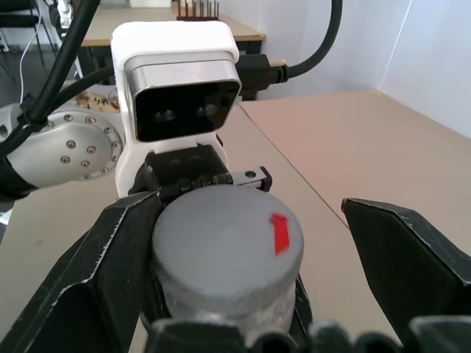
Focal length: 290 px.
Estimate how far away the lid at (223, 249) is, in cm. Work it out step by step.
Real size ≈ 4.2 cm
Edges: (152, 249), (302, 249)
Apparent size = 302 - 152 = 150 px
Depth = focal length × real size / apparent size = 290 × 4.2 / 150 = 8.1 cm
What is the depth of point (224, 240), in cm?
8.5
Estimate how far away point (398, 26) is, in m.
0.686
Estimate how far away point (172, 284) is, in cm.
7.7
